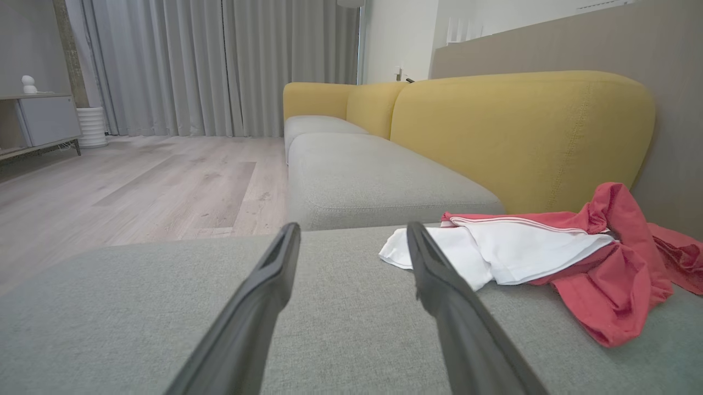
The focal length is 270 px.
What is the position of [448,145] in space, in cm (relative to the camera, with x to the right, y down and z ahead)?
(38.1, -25.4, 105.2)

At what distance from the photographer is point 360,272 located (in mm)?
308

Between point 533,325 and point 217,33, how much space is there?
371.4 centimetres

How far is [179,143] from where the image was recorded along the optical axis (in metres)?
2.706

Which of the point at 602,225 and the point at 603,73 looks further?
the point at 603,73

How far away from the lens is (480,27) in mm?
1641

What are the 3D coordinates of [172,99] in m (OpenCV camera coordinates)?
(-2.053, -1.258, 2.995)

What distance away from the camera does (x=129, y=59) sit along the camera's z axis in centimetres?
275.2

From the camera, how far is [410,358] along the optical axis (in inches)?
8.18

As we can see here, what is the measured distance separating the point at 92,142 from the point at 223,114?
1298mm

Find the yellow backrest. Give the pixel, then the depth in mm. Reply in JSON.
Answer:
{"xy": [522, 132], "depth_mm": 735}

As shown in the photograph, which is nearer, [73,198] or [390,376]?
[390,376]

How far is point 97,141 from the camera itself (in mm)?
2355

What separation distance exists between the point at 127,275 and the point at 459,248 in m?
0.385

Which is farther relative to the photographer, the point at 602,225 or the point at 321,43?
the point at 321,43

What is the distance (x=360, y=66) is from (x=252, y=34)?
126.4cm

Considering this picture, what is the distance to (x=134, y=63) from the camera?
2.777 metres

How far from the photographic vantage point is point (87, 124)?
7.376ft
